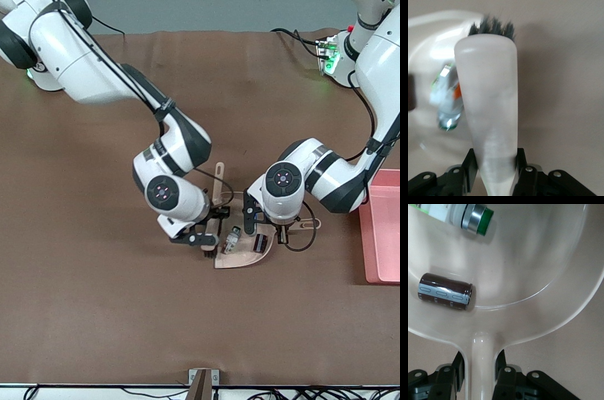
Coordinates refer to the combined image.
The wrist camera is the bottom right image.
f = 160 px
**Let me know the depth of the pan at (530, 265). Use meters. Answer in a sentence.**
From the lens, the pan at (530, 265) is about 0.188 m away.

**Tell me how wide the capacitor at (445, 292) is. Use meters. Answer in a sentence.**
Measured across, the capacitor at (445, 292) comes to 0.031 m.

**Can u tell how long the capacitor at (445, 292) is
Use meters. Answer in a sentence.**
Judging from the image, the capacitor at (445, 292) is about 0.058 m long.

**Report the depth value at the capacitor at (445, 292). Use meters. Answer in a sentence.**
The camera is separated from the capacitor at (445, 292) by 0.178 m.

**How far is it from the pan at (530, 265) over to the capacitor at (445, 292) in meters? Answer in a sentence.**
distance from the pan at (530, 265) to the capacitor at (445, 292) is roughly 0.104 m

